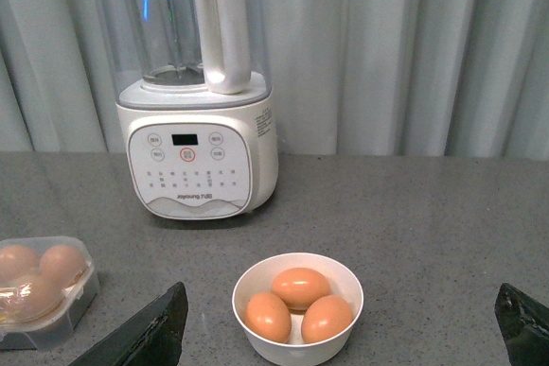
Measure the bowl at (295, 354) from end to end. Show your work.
True size ~ 11.5 cm
Opposite edges: (267, 360), (319, 255)
Size in pixels = sqrt((319 - 267)**2 + (360 - 255)**2) = 117 px
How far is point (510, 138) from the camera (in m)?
0.749
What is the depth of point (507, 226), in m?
0.522
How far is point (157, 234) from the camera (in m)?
0.508
